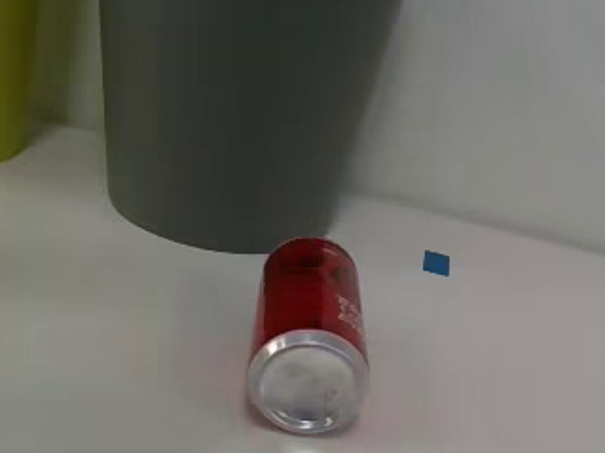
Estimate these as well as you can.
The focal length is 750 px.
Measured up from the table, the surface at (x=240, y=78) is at 10.9 cm.
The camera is 20.5 cm above the table.
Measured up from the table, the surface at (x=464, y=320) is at 0.0 cm.
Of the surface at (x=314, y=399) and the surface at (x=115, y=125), the surface at (x=115, y=125) is higher.
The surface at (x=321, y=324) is 5.2 cm above the table.
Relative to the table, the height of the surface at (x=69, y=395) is 0.0 cm.
